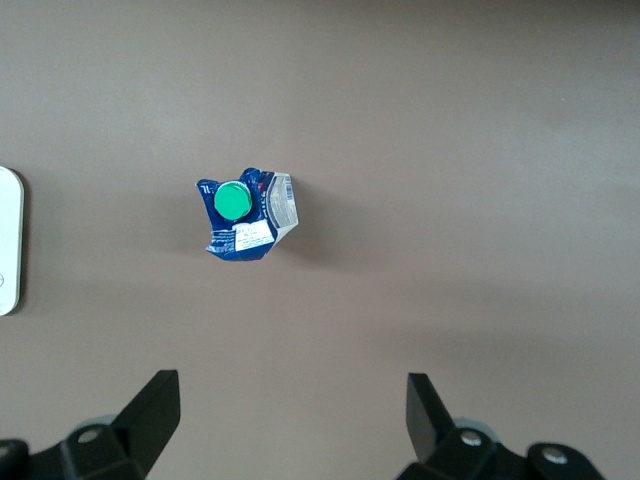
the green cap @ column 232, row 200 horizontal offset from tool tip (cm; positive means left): 6.6
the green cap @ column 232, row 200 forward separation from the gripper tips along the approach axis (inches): 7.3
